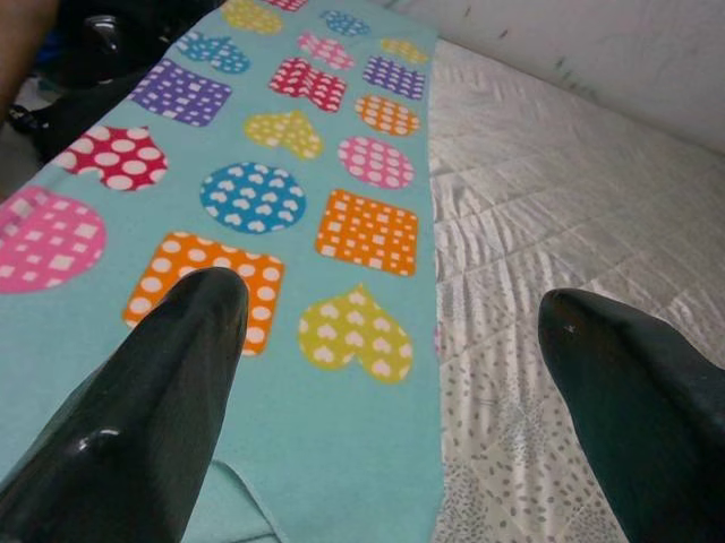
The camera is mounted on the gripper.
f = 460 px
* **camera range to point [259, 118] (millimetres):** 720
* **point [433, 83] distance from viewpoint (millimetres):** 1038
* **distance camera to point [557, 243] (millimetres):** 764
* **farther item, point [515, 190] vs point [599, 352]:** point [515, 190]
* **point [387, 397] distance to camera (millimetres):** 463
